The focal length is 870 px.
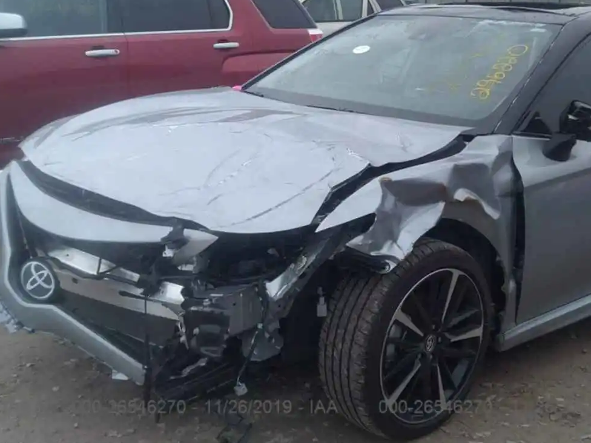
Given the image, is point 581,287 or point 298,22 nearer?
point 581,287

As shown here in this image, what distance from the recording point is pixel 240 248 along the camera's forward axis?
2.95 meters

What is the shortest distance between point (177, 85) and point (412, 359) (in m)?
3.67

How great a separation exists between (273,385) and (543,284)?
1.24m

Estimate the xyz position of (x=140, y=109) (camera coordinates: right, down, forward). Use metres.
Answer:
(-0.72, -0.53, 4.12)

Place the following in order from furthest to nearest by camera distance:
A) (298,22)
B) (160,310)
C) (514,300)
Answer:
(298,22)
(514,300)
(160,310)

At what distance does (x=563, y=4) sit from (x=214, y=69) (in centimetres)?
283

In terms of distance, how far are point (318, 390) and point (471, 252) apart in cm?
90

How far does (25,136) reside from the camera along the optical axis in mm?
5673

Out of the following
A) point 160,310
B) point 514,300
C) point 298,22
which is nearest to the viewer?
point 160,310

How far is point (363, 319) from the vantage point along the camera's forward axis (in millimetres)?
3070

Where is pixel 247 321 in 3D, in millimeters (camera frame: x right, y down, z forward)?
(-153, 324, 2882)

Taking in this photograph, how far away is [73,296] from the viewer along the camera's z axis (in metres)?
3.26

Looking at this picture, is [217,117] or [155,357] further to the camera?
[217,117]

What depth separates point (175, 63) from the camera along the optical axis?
6.35m

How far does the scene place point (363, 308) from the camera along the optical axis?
308cm

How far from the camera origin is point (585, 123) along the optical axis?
11.6 feet

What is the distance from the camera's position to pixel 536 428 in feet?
11.6

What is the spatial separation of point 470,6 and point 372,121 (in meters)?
1.31

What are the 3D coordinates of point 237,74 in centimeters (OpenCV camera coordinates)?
(-44, -113, 668)

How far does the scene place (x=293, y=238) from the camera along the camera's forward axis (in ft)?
9.58

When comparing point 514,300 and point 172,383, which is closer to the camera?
point 172,383

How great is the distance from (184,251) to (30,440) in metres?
1.13
